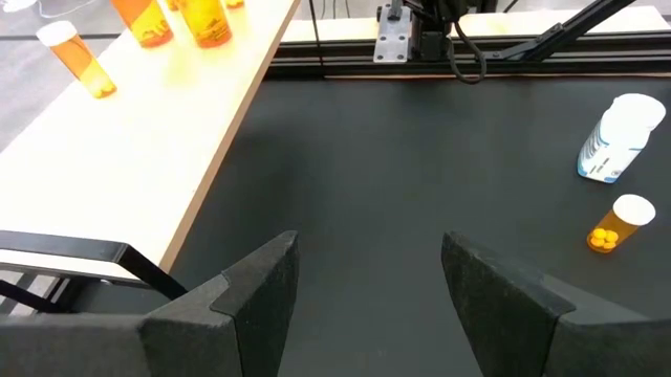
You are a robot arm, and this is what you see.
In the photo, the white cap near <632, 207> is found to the right of the gripper.
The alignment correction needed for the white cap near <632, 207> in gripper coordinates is 232mm to the right and 51mm down.
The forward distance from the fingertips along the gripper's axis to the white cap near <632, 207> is 160mm.
